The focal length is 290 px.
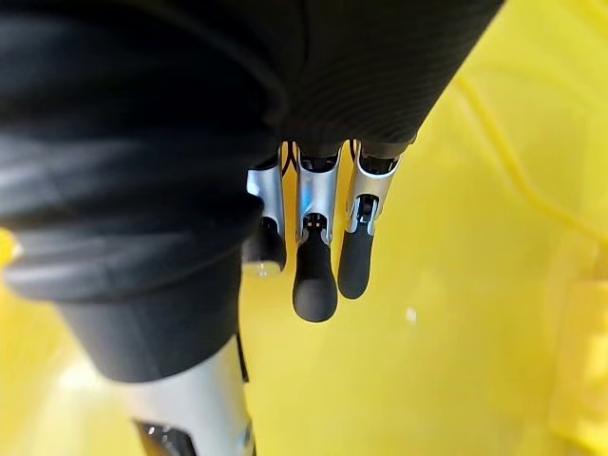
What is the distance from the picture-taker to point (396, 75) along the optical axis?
0.062 m

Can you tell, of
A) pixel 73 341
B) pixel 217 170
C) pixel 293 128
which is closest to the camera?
pixel 217 170

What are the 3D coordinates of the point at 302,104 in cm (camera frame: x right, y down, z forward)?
(0.2, -3.2, 6.7)

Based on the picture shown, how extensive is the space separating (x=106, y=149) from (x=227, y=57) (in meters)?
0.024

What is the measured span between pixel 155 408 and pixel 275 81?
72 mm

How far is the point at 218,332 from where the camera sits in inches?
2.52

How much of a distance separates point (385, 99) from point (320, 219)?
2.52 inches

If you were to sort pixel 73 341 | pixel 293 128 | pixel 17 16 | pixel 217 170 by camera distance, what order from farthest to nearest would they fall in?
pixel 73 341, pixel 293 128, pixel 217 170, pixel 17 16

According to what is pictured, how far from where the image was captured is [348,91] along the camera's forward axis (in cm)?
6.5

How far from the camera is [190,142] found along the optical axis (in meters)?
0.048

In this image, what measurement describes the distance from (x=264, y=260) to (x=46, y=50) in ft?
0.300

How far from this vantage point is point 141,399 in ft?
0.197

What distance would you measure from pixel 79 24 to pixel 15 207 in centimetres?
3.0

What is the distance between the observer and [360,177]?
0.403ft

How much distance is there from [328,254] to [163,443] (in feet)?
0.289

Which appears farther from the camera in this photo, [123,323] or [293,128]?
[293,128]

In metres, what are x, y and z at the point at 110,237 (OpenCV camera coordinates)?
(-0.032, 0.000, 0.050)

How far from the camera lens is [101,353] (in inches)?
2.21

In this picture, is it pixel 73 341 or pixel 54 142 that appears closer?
pixel 54 142

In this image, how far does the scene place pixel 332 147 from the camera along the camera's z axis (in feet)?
0.338

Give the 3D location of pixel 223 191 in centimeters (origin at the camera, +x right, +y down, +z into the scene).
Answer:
(-1.4, -1.0, 5.7)

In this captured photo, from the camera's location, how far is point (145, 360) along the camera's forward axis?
58mm
